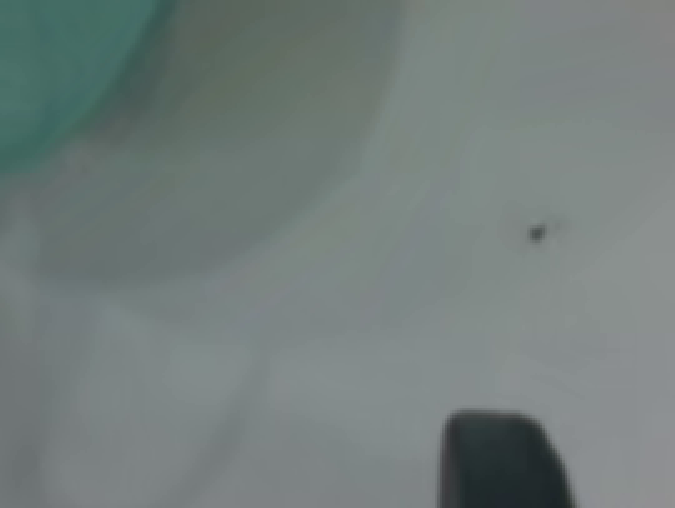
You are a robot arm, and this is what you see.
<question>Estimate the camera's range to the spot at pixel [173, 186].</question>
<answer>~49.5 cm</answer>
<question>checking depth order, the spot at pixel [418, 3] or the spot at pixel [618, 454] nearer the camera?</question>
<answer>The spot at pixel [618, 454]</answer>
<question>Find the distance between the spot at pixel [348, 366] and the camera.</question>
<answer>~44.6 cm</answer>
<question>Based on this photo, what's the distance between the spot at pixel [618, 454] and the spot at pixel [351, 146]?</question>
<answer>~12.8 cm</answer>
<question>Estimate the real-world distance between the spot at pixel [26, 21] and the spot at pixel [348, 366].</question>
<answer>~13.8 cm</answer>
